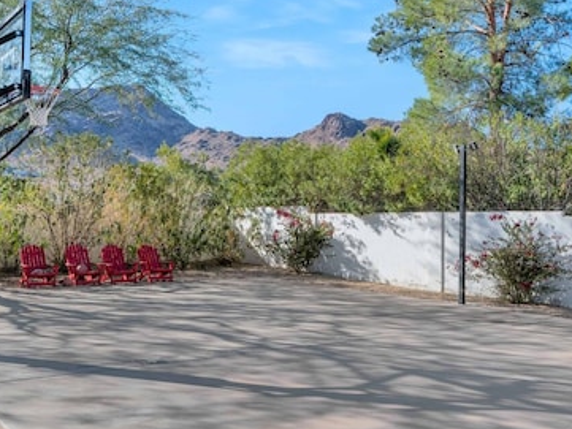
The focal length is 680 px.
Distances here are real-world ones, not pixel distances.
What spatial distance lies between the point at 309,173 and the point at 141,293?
21.8ft

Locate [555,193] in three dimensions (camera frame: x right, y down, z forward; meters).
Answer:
(4.60, -0.35, 11.91)

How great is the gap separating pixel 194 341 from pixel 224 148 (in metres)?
71.1

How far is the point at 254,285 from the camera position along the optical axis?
12.7m

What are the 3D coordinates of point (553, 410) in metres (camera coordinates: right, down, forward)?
(1.74, 1.28, 4.55)

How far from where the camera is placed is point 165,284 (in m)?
12.8

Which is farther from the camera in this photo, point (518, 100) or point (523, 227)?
point (518, 100)

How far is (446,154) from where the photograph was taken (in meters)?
13.5

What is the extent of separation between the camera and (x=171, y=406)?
4434 millimetres

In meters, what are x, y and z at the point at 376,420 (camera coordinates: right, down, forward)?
(0.55, 1.27, 4.21)

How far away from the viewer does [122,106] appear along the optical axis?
13.2 metres

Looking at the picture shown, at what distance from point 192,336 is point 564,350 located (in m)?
3.71

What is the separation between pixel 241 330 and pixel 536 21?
16793 millimetres

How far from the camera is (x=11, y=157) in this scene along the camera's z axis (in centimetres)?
1347

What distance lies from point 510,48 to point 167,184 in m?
11.6

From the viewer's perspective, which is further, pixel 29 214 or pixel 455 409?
pixel 29 214

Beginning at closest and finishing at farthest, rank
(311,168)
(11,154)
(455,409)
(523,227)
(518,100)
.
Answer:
(455,409) → (523,227) → (11,154) → (311,168) → (518,100)

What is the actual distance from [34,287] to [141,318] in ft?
14.6

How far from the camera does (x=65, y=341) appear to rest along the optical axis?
22.1 ft

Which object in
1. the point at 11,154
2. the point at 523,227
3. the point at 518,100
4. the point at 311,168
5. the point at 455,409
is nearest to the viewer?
the point at 455,409

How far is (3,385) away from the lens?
485 centimetres

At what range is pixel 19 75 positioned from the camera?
620 cm
